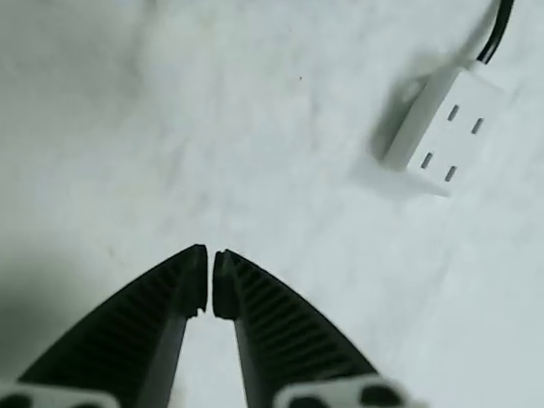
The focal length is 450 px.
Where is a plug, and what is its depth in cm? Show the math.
Pixel: (441, 137)
Endpoints: (416, 182), (481, 64)
Size in the image = sqrt((481 - 416)^2 + (182 - 64)^2) = 135 px
True size: about 5.9 cm
Depth = focal length * true size / size in the image = 450 * 5.9 / 135 = 19.7 cm
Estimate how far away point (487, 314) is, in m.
0.22
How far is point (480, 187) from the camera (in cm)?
21.1
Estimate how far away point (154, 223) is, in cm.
20.4
